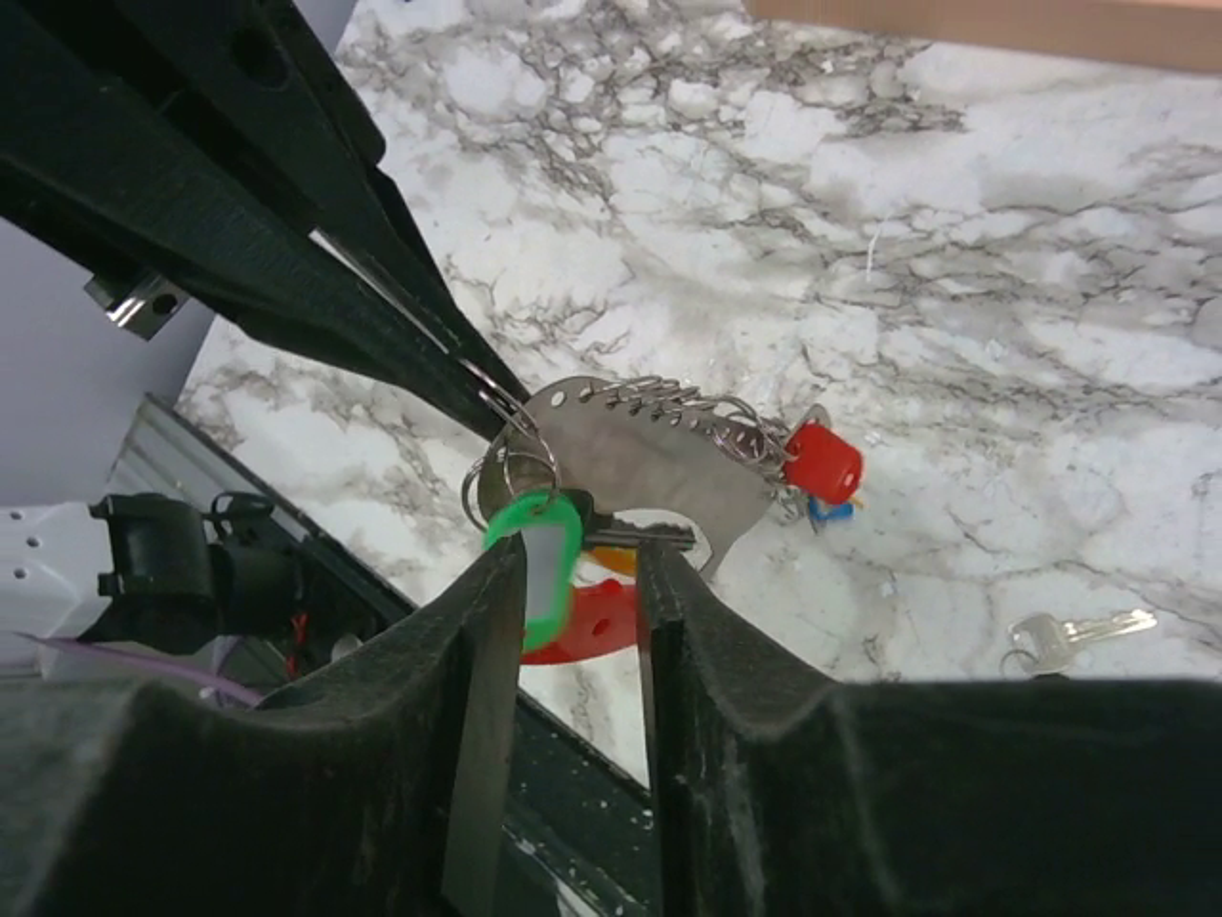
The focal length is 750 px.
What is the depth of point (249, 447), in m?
0.611
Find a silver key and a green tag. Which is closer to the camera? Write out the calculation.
Silver key: at (1045, 640), depth ≈ 31.7 cm
Green tag: at (545, 516), depth ≈ 17.0 cm
Depths: 17.0 < 31.7
Closer: green tag
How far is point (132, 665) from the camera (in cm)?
62.0
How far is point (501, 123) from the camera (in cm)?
53.7
